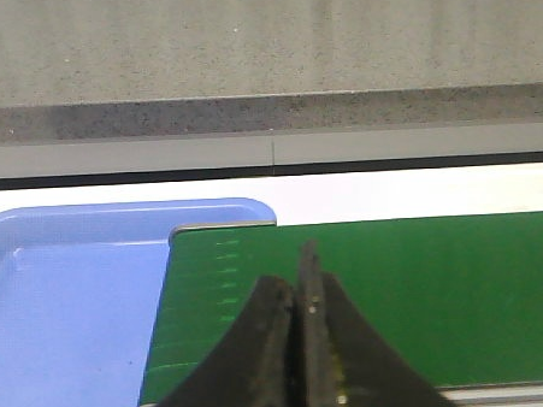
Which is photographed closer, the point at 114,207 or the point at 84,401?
the point at 84,401

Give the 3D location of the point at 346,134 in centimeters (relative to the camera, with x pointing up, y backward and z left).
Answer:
(7.2, -60.5, -7.7)

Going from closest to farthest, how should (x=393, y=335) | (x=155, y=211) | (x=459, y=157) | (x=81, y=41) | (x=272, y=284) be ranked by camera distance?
1. (x=272, y=284)
2. (x=393, y=335)
3. (x=155, y=211)
4. (x=459, y=157)
5. (x=81, y=41)

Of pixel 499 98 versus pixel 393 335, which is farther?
pixel 499 98

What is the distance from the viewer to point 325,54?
25.53 inches

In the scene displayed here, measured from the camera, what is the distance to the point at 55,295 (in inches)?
19.45

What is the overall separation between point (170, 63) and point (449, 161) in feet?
1.055

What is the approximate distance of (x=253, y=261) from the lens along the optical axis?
412 mm

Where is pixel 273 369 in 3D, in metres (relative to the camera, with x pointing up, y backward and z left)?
(-0.023, -0.085, 0.000)

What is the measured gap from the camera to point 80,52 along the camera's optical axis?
0.684 m

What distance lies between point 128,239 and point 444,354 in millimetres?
311

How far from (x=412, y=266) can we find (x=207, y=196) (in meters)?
0.264

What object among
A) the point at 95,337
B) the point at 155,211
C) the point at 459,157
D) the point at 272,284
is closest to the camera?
the point at 272,284

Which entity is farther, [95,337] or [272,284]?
[95,337]

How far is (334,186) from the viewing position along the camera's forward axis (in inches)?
23.92

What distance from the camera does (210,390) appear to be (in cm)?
7.7

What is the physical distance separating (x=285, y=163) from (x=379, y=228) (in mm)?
215

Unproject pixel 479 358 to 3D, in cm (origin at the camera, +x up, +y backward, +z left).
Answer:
(-8.6, -33.2, -11.7)

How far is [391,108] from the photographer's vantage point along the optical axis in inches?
22.86

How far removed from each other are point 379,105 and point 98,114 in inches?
10.88

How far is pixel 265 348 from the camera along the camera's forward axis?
0.288 feet

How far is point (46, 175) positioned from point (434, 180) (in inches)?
15.89

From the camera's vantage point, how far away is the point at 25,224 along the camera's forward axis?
53.5cm
